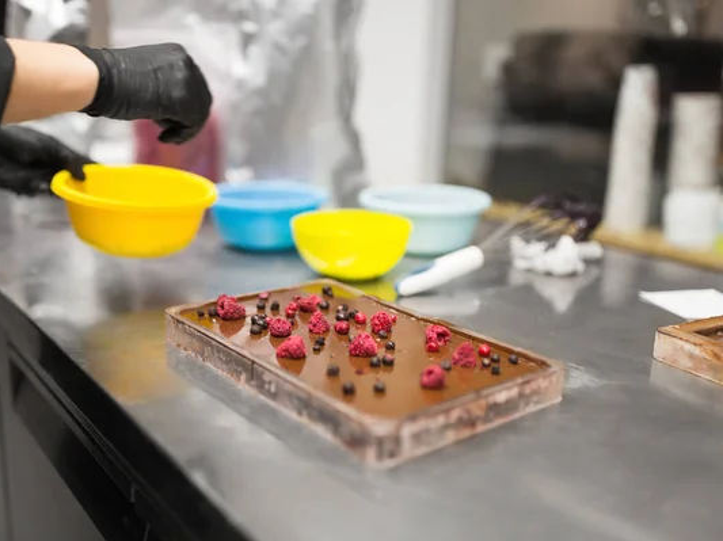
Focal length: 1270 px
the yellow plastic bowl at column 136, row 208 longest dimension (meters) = 0.133
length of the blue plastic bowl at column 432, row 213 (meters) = 0.125
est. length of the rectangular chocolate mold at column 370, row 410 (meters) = 0.276
